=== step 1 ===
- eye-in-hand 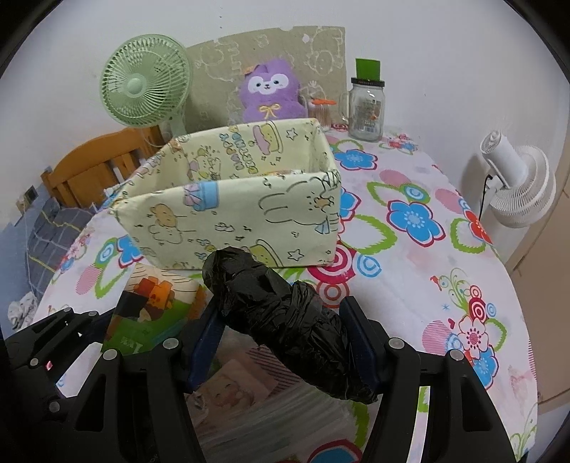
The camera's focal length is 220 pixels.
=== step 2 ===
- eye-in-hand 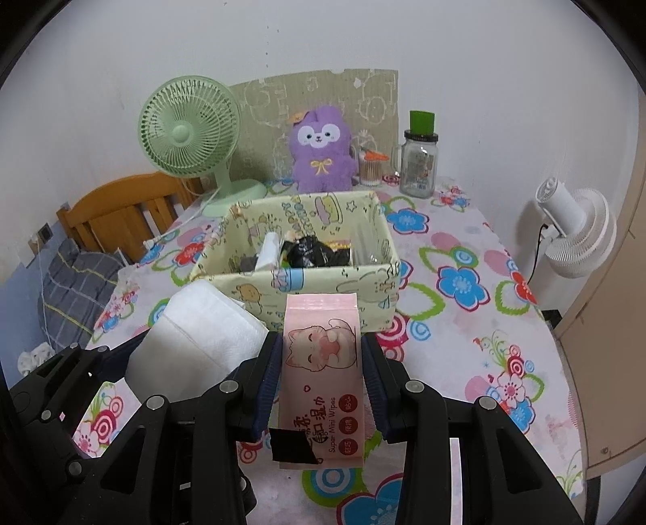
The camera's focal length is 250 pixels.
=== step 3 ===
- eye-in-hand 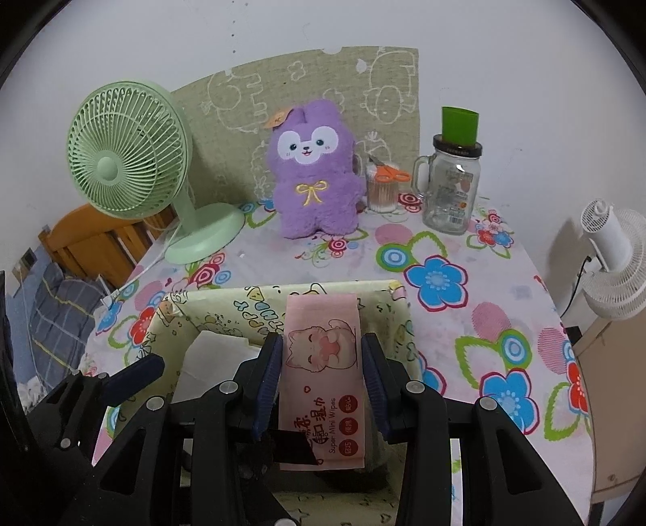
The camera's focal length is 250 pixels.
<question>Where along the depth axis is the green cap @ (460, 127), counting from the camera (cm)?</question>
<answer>23.6</answer>
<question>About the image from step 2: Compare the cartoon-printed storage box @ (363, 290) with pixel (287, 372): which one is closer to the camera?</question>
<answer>pixel (287, 372)</answer>
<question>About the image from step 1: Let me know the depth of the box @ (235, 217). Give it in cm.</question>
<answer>15.6</answer>
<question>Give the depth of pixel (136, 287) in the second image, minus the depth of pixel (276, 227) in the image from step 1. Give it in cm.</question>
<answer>20.0</answer>
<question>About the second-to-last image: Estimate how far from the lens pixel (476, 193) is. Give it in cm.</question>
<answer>58.2</answer>
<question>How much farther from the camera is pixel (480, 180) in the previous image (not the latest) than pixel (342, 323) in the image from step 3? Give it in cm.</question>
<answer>42.9</answer>
